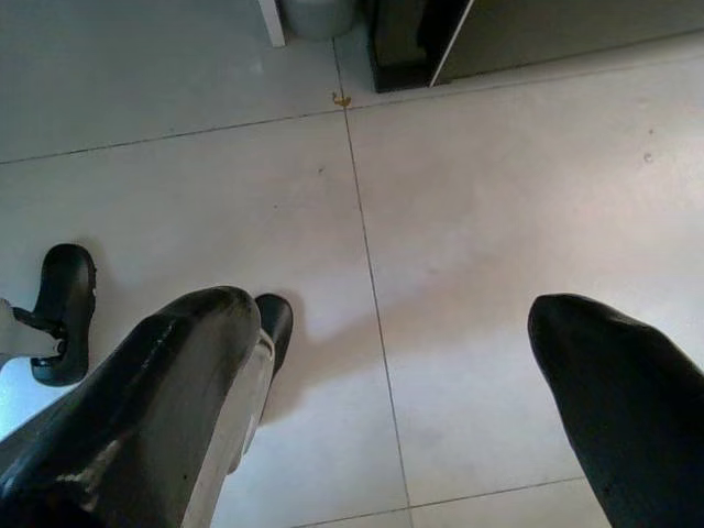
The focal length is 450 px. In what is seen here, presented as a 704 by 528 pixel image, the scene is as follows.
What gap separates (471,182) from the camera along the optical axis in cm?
67.4

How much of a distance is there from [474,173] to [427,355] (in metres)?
0.286

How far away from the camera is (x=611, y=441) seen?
0.251ft

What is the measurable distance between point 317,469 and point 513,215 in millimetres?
482

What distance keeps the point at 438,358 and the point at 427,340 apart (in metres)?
0.031

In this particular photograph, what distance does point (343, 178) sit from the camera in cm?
66.0

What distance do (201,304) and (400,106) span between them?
25.23 inches

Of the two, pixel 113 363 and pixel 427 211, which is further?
pixel 427 211

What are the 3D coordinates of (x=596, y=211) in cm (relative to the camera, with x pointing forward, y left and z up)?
(69.3, -38.4, 8.0)

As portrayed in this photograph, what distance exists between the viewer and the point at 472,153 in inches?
26.59

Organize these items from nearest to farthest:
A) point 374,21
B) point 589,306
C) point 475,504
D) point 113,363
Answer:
point 113,363 → point 589,306 → point 374,21 → point 475,504

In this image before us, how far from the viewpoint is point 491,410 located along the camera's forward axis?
26.31 inches

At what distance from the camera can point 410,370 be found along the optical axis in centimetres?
65.8

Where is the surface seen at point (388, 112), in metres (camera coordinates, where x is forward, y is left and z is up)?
(0.667, -0.055, 0.225)

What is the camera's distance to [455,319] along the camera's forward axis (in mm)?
666

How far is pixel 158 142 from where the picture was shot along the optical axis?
65.6 cm

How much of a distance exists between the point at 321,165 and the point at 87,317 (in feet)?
1.309

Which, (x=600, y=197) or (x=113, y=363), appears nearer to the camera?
(x=113, y=363)

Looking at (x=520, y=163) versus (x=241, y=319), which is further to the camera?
(x=520, y=163)

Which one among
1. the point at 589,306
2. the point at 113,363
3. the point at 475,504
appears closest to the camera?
the point at 113,363

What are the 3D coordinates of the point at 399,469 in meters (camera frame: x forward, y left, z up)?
(0.657, -0.070, -0.308)

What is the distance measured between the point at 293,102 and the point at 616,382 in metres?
0.653

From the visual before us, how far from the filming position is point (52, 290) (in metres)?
0.603
